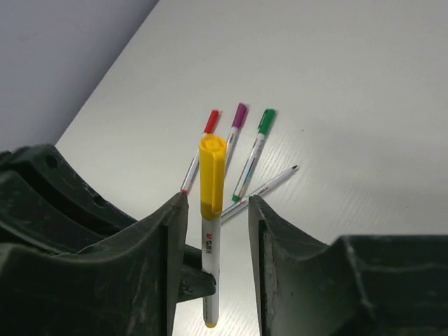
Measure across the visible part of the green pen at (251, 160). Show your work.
Actual size ~ 13.7 cm
Endpoints: (236, 201), (271, 109)
Size in the image = sqrt((271 - 236)**2 + (201 - 109)**2) = 98 px
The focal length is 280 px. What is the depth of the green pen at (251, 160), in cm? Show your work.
Distance from the camera = focal length * actual size / size in the image = 280 * 13.7 / 98 = 39.1 cm
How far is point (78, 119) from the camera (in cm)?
60.6
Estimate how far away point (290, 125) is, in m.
0.374
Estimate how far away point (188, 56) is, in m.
0.528
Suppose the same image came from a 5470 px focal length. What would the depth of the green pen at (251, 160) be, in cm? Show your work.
Distance from the camera = focal length * actual size / size in the image = 5470 * 13.7 / 98 = 764.7 cm
